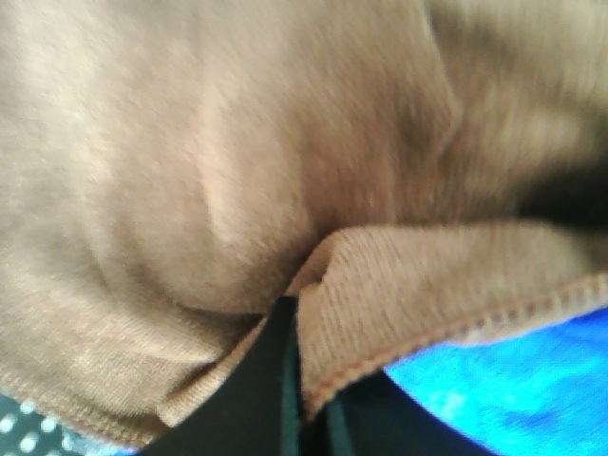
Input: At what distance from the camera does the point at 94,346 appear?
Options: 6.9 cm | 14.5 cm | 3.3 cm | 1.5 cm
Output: 14.5 cm
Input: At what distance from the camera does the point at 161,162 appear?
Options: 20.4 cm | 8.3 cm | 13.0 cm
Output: 13.0 cm
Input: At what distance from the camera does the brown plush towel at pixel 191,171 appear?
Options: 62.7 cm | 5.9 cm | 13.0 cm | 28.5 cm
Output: 13.0 cm
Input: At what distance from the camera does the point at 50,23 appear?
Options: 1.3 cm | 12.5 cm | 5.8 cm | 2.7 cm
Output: 12.5 cm
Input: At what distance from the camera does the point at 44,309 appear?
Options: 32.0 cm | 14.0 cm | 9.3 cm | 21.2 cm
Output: 14.0 cm
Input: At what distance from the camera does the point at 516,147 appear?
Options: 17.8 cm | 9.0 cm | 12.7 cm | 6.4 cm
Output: 12.7 cm
